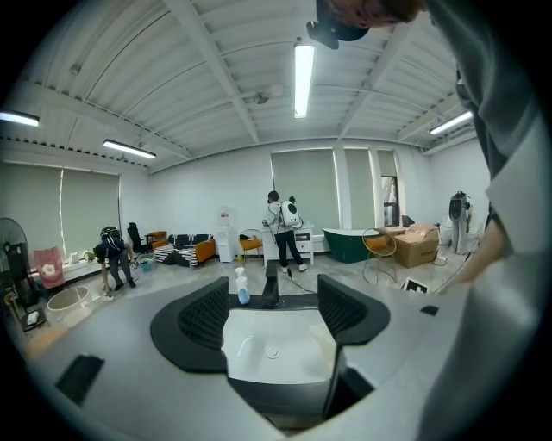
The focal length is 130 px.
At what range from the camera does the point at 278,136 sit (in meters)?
2.61

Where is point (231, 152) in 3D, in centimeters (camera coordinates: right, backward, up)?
(-107.3, -301.4, 159.7)

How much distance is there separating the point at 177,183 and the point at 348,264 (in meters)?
4.72

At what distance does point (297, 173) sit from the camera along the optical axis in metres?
3.00

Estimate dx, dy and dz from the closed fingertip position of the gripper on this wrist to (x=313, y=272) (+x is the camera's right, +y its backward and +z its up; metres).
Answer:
(0.696, -2.025, -0.965)

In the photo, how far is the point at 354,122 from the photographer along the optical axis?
2.17m

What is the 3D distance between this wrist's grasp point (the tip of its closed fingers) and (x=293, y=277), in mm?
2197

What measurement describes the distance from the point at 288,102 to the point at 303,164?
4.823ft

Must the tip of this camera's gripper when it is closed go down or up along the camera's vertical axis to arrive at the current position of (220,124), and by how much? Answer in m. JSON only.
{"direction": "up", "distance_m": 1.808}

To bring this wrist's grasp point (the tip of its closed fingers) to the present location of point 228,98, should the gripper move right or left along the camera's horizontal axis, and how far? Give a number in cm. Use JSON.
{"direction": "left", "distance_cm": 61.3}

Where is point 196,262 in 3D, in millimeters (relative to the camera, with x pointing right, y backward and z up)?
(-1694, -2489, -1024)

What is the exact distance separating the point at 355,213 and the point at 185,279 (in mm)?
4001

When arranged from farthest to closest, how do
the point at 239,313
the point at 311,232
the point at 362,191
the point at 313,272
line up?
1. the point at 362,191
2. the point at 311,232
3. the point at 313,272
4. the point at 239,313

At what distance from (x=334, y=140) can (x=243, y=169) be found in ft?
7.75

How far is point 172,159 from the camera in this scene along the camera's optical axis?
9.574 feet

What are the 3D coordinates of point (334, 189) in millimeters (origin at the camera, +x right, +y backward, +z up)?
(1474, -2960, 650)

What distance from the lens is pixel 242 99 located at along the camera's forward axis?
152.8 cm

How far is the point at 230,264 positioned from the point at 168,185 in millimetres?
2988

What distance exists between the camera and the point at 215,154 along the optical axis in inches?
119.87

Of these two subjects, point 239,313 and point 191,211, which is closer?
point 239,313

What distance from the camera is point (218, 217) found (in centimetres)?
286.3

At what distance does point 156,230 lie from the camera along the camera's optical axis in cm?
332.8

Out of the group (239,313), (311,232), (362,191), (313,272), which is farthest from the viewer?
(362,191)

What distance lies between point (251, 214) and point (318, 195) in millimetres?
1685

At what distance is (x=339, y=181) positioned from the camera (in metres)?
2.84

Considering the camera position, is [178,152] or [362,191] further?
[362,191]

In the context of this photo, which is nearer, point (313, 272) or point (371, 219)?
point (313, 272)
